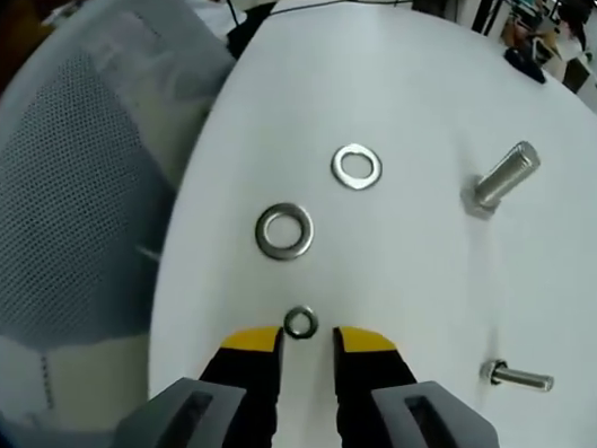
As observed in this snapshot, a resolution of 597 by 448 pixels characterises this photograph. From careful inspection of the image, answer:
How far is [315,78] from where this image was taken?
0.191 metres

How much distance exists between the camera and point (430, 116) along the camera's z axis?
0.550 feet

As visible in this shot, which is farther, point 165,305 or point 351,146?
point 351,146

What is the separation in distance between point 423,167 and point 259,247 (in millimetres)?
126

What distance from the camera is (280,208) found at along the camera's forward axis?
0.148 meters

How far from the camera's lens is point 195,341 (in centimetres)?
12.5

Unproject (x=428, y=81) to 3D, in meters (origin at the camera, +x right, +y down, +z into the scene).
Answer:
(0.131, -0.144, 0.184)

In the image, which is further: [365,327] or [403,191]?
[403,191]

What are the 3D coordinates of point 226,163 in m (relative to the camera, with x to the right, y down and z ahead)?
(-0.052, -0.044, 0.165)

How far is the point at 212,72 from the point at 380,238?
227 millimetres

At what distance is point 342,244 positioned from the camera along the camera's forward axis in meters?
0.139

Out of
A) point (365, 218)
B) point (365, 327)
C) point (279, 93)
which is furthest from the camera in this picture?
point (279, 93)

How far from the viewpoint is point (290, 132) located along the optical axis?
169 millimetres

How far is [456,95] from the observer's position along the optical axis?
0.177m

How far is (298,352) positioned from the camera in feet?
0.392

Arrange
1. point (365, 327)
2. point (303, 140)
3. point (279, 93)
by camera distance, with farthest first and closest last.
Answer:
point (279, 93)
point (303, 140)
point (365, 327)

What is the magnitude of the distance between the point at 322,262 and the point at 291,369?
0.065 m

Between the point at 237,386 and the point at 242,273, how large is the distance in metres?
0.081

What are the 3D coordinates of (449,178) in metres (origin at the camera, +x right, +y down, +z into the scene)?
(0.110, -0.033, 0.147)

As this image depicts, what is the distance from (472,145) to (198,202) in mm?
223

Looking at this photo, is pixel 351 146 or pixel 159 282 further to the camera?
pixel 351 146

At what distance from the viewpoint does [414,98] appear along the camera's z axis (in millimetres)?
176

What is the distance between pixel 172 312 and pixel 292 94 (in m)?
0.192
